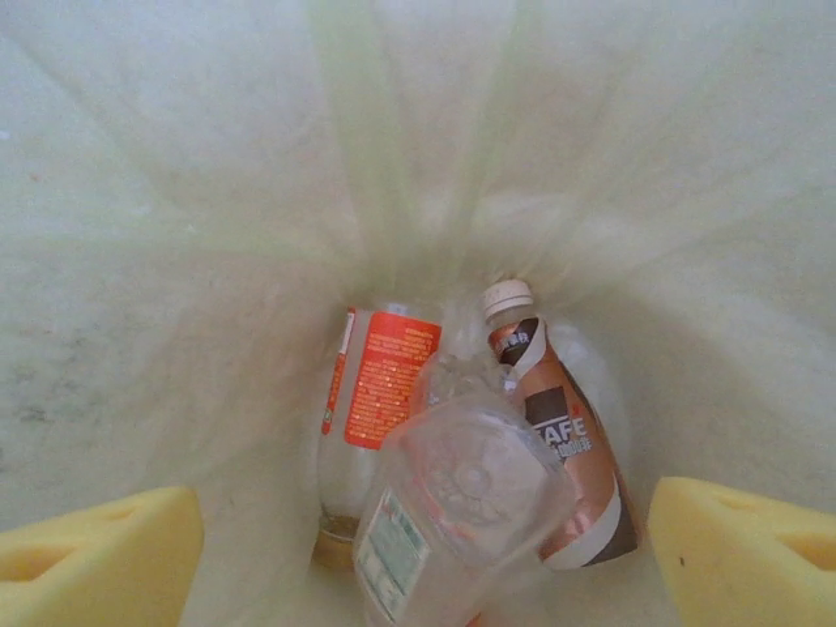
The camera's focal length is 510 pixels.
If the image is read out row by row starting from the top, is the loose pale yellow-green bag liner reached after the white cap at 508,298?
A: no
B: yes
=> A
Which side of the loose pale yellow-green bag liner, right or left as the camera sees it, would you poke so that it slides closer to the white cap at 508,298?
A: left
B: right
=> A
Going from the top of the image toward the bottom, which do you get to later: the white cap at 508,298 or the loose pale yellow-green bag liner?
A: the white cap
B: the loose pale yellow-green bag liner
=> A
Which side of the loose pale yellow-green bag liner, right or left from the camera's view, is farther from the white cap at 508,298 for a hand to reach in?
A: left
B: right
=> A
